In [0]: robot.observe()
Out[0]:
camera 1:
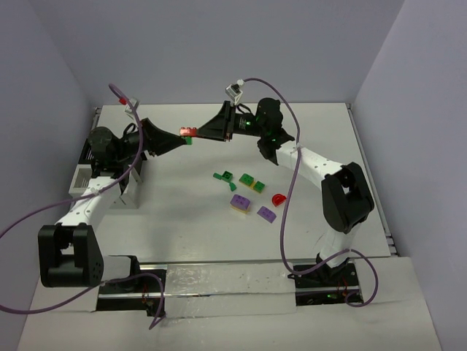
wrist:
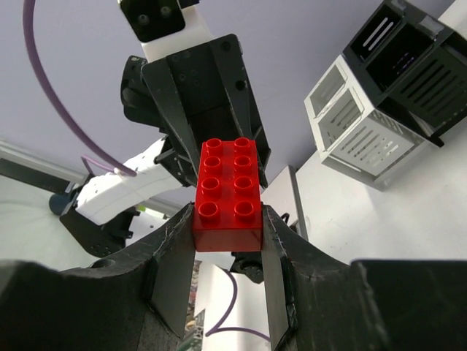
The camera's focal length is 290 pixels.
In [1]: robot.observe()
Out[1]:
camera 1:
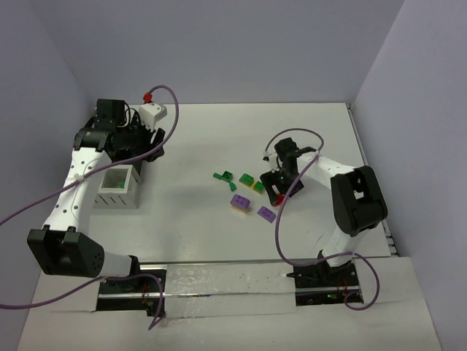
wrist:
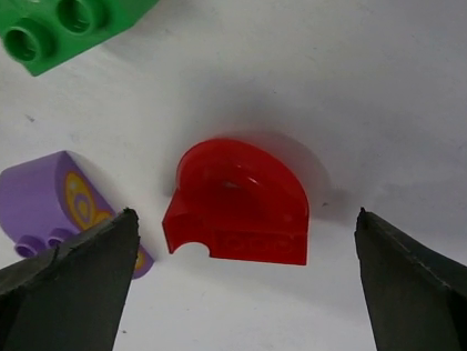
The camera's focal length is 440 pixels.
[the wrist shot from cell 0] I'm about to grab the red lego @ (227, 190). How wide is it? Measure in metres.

0.031 meters

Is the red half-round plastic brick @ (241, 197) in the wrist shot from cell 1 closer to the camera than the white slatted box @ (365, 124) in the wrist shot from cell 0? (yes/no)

yes

